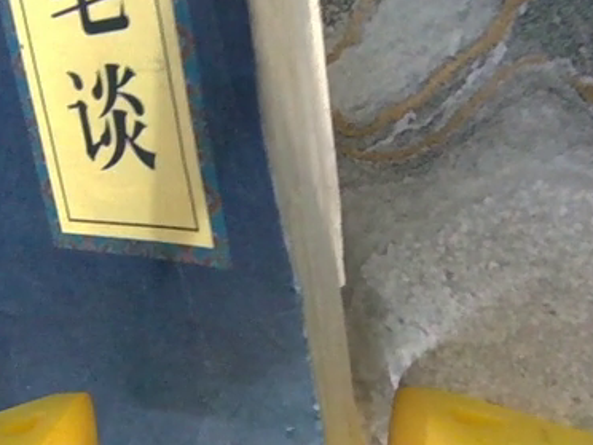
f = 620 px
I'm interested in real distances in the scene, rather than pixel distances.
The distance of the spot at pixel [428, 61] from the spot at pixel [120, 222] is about two inches.
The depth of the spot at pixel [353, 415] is four inches.
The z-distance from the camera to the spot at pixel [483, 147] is three inches.
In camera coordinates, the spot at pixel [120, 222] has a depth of three inches.
